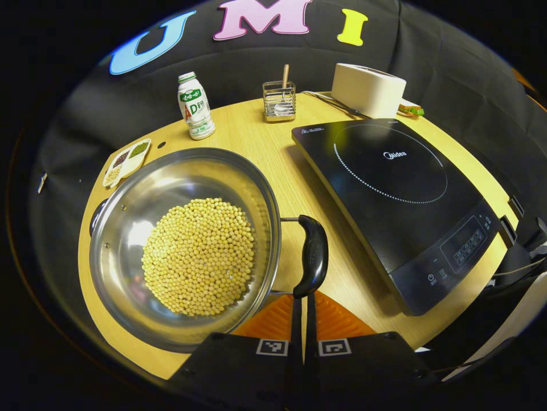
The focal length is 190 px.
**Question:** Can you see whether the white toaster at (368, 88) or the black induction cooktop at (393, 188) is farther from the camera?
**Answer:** white toaster

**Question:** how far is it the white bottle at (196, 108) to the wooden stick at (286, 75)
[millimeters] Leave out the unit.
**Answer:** 242

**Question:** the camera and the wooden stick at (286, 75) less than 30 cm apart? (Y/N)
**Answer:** N

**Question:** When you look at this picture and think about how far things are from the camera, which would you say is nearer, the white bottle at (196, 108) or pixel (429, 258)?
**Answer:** pixel (429, 258)

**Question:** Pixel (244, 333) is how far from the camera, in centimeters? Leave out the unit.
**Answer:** 7.4

